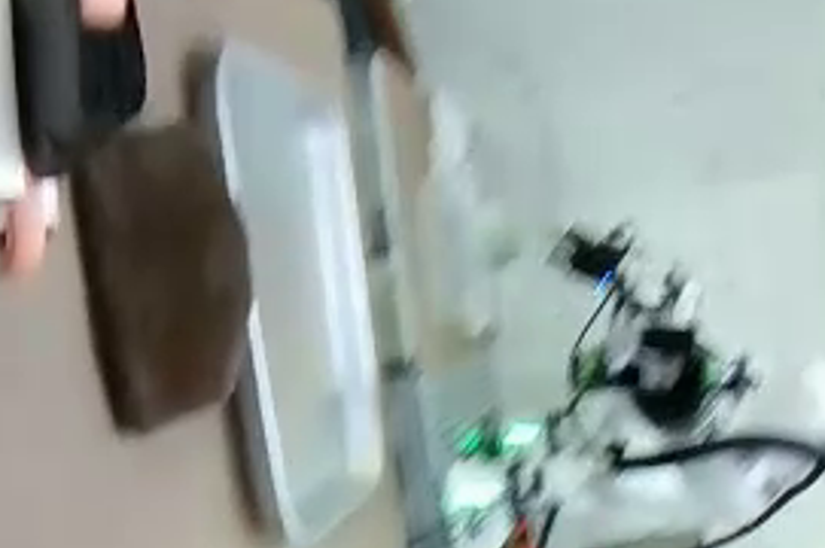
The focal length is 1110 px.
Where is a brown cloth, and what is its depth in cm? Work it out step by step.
Pixel: (162, 242)
Edge pixels: (144, 133), (189, 412)
Size in the image = √((189 − 144)² + (412 − 133)²) = 283 px
Physical size ≈ 16.7 cm
Depth = focal length × physical size ÷ size in the image = 1110 × 16.7 ÷ 283 = 65.5 cm
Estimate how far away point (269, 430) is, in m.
0.75
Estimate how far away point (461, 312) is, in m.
2.60
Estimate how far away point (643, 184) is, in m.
4.05
